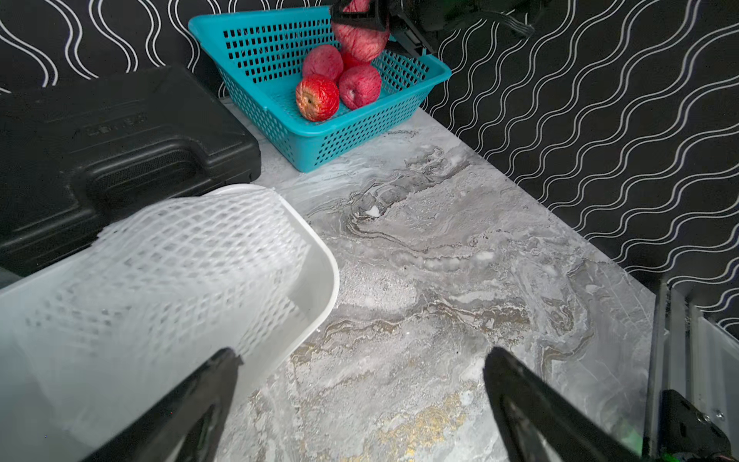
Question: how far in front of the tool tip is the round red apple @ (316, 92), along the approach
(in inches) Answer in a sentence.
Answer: The approach-axis offset between the TCP and the round red apple @ (316, 92) is 15.3 inches.

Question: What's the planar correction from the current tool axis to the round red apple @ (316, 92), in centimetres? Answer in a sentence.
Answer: Aligning the claw with the round red apple @ (316, 92) in gripper coordinates takes 7.4 centimetres left and 7.1 centimetres up.

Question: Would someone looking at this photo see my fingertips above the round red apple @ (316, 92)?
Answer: No.

